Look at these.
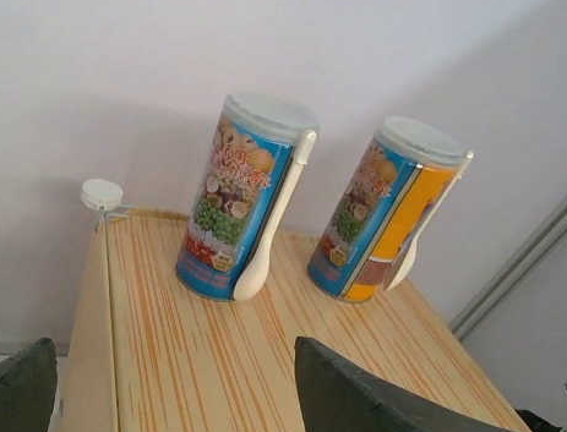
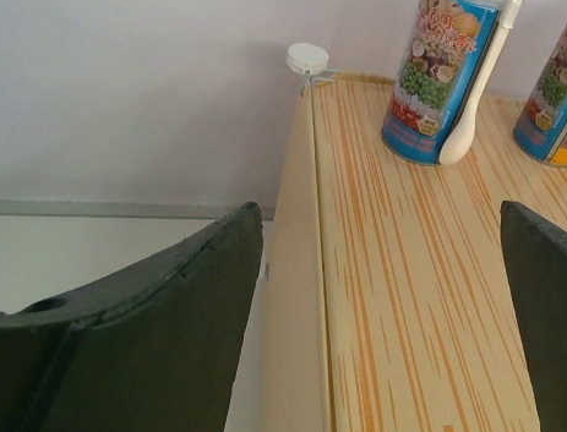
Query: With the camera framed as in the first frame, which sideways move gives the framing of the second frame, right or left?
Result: left
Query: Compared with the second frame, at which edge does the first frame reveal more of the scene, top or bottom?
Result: top
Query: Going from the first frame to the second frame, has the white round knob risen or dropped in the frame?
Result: risen
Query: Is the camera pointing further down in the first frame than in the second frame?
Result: no
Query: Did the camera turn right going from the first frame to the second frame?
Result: no
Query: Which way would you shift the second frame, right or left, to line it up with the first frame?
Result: left
